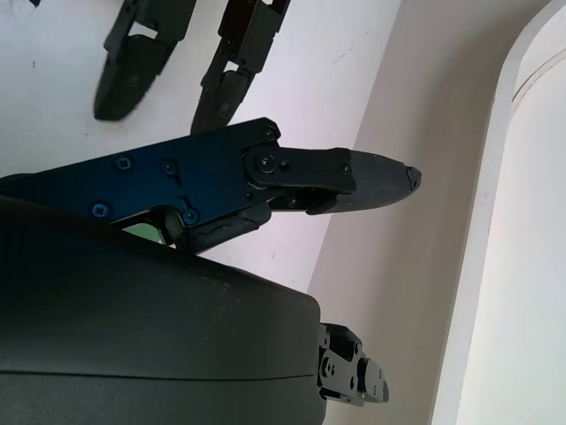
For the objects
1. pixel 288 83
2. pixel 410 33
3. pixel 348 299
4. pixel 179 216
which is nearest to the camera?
pixel 179 216

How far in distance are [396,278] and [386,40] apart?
0.483 metres

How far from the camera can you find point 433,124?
60.1 centimetres

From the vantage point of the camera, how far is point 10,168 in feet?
0.602

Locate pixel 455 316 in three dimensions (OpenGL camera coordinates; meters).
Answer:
(0.194, -0.121, -0.407)

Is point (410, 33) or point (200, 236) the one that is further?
point (410, 33)

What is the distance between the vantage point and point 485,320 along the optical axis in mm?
533

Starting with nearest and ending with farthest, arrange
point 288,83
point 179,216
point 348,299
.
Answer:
1. point 179,216
2. point 288,83
3. point 348,299

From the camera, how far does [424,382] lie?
0.439m

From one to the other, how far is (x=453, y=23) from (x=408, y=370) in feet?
2.117

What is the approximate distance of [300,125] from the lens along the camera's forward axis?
43.8 centimetres

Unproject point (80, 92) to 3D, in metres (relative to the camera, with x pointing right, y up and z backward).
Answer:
(-0.120, 0.069, -0.197)

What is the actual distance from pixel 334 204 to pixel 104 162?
0.202 ft

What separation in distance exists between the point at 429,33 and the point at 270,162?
0.738 metres

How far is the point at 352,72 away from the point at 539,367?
532 millimetres

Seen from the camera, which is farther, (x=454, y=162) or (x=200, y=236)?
(x=454, y=162)

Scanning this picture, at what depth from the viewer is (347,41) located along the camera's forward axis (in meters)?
0.520

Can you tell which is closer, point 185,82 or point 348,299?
point 185,82

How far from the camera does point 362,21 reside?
559 mm

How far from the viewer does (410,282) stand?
0.498 meters

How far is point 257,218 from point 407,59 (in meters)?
0.688

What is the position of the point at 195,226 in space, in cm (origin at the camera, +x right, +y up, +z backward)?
(-2.2, -0.3, -8.1)

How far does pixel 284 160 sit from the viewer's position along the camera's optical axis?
0.306 ft
